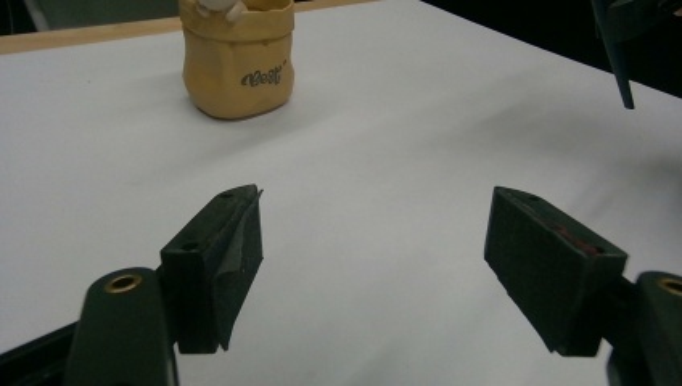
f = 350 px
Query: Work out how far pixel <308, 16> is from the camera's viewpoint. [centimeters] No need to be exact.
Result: 49
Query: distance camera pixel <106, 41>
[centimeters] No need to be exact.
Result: 38
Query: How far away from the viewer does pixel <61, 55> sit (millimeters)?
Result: 309
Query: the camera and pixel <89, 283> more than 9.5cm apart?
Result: Yes.
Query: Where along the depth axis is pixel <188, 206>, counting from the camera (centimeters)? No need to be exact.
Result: 20
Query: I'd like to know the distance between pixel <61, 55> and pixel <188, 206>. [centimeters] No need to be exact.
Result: 24
